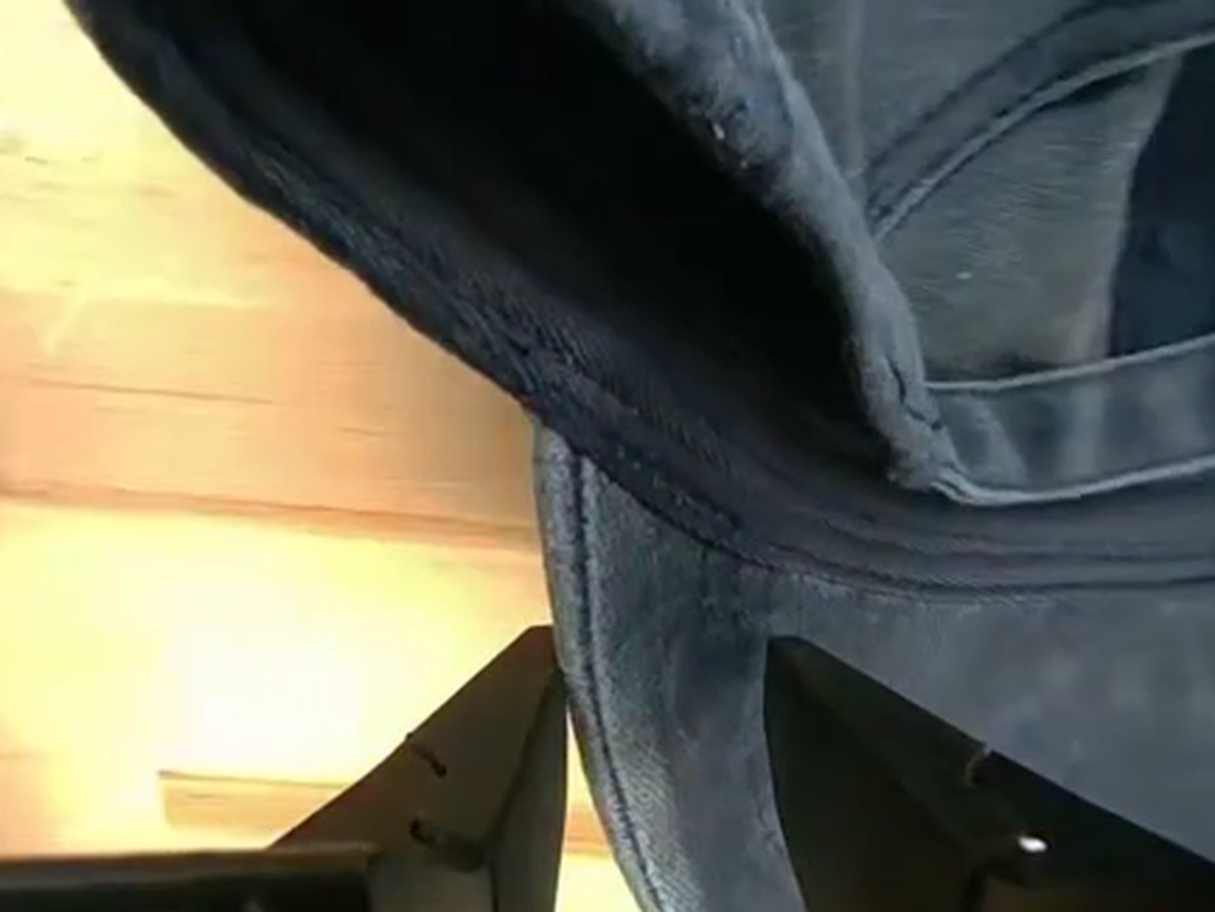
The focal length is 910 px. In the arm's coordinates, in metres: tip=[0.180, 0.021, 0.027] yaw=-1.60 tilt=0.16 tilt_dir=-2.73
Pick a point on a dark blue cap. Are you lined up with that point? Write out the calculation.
Dark blue cap: at (658, 705)
Spot straight below the gripper: (676, 663)
Gap right in the image ~ -0.002 m
Gap up in the image ~ -0.005 m
Image right, in the arm's axes = (cos(yaw), sin(yaw)) = (cos(-1.60), sin(-1.60)) = (-0.029, -1.000)
Image up, in the arm's axes = (-sin(yaw), cos(yaw)) = (1.000, -0.029)
Move = gap right * image right + gap up * image up = -0.002 * (-0.029, -1.000) + (-0.005) * (1.000, -0.029) = (-0.005, 0.002) m
Goal = tip + move = (0.180, 0.021) + (-0.005, 0.002) = (0.175, 0.023) m
Distance to move = sqrt((-0.005)**2 + 0.002**2) = 0.005 m
Lined up (within 0.02 m)? 0.005 < 0.02, so yes
